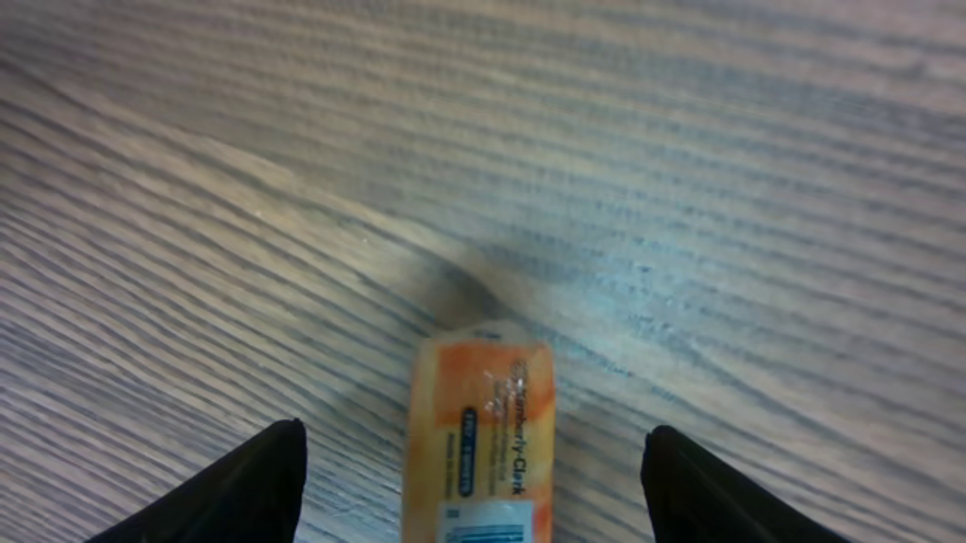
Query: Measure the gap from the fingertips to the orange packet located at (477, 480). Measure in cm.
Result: 1.4 centimeters
